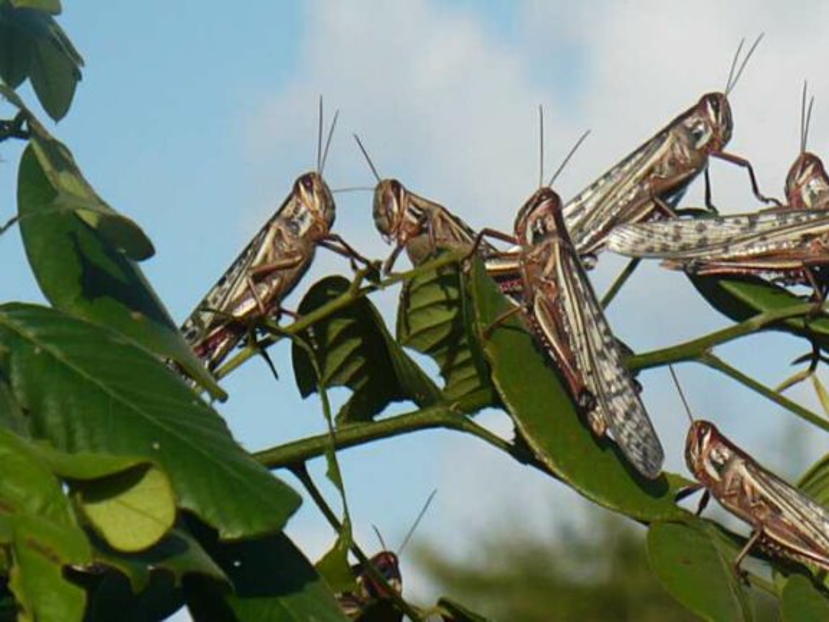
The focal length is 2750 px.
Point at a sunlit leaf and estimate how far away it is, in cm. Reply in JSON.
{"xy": [563, 418], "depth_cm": 52.4}
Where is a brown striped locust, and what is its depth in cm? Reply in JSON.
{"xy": [579, 330], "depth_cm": 55.6}
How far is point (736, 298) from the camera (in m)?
0.593
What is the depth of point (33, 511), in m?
0.378
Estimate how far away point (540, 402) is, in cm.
52.4
